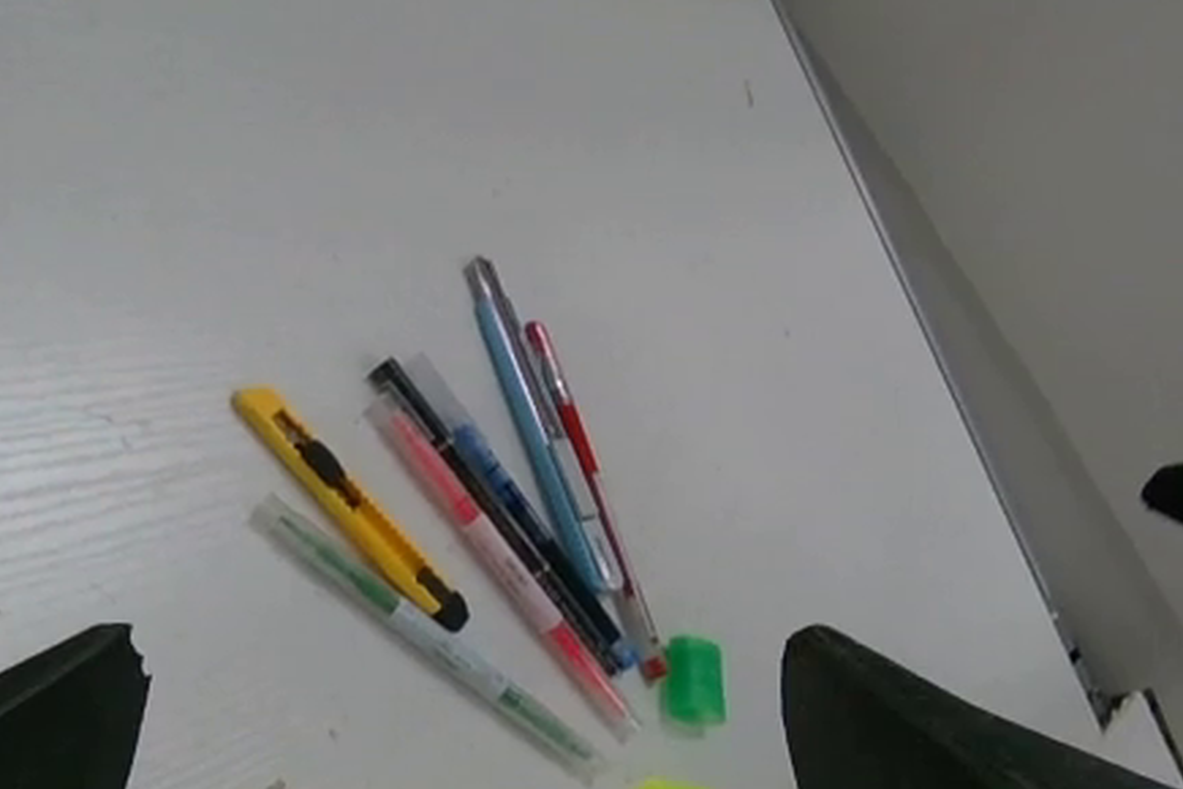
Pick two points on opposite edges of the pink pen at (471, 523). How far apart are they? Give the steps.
Actual span ≈ 15.0 cm
Edge pixels: (379, 404), (631, 728)
Span in pixels = √((631 − 379)² + (728 − 404)²) = 410 px
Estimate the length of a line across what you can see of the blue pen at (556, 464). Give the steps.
Actual span ≈ 13.9 cm
Edge pixels: (476, 259), (604, 588)
Span in pixels = √((604 − 476)² + (588 − 259)²) = 353 px
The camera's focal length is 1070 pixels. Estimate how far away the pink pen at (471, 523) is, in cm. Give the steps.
Distance from the camera = focal length × actual span ÷ span in pixels = 1070 × 15.0 ÷ 410 = 39.1 cm
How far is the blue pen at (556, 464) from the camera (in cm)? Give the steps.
Distance from the camera = focal length × actual span ÷ span in pixels = 1070 × 13.9 ÷ 353 = 42.1 cm
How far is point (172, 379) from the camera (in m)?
0.318
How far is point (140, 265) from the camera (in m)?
0.323
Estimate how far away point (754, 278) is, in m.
0.580
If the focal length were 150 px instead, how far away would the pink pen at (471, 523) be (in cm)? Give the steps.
Distance from the camera = focal length × actual span ÷ span in pixels = 150 × 15.0 ÷ 410 = 5.5 cm
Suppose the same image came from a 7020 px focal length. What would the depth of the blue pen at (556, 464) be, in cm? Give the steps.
Distance from the camera = focal length × actual span ÷ span in pixels = 7020 × 13.9 ÷ 353 = 276.4 cm
